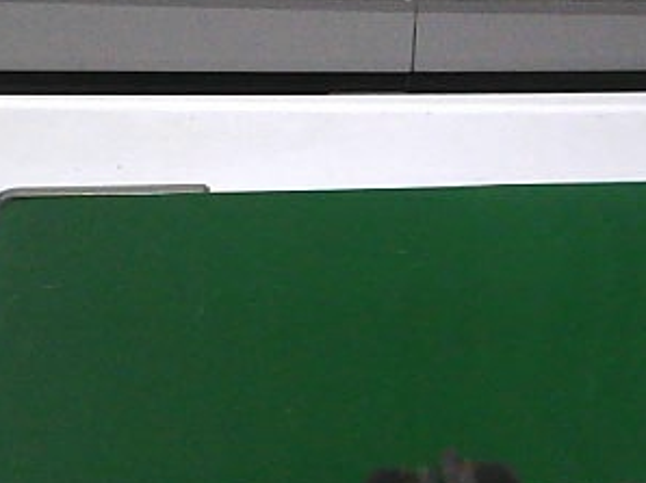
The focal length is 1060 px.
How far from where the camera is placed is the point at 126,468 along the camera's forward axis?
31.4cm

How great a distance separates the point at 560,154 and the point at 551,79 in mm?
70

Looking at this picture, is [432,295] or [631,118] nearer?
[432,295]

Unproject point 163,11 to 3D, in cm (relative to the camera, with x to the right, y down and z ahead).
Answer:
(-8.2, -11.9, 57.1)

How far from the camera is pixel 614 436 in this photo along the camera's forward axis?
319 millimetres

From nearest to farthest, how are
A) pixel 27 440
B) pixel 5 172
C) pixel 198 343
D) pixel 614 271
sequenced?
1. pixel 27 440
2. pixel 198 343
3. pixel 614 271
4. pixel 5 172

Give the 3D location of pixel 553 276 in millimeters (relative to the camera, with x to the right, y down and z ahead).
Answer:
(83, 12, 378)

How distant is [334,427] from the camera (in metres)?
0.324

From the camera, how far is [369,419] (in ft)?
1.074

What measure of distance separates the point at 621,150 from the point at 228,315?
28.2 centimetres

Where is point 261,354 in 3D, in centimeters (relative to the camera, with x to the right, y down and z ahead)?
(-2.0, 3.7, 35.0)

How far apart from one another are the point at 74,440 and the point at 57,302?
0.063 m

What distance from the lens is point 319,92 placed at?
0.604m

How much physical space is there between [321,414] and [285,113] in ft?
0.935

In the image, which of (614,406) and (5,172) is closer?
(614,406)

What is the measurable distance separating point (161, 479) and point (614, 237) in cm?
19.1

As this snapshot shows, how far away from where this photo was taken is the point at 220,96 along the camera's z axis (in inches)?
23.53

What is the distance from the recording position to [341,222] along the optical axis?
1.319ft

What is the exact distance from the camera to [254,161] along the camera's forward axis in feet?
1.808

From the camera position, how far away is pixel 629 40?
23.24 inches

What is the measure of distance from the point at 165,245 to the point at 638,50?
331 millimetres

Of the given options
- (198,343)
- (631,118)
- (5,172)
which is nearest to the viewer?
(198,343)

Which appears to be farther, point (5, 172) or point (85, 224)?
point (5, 172)
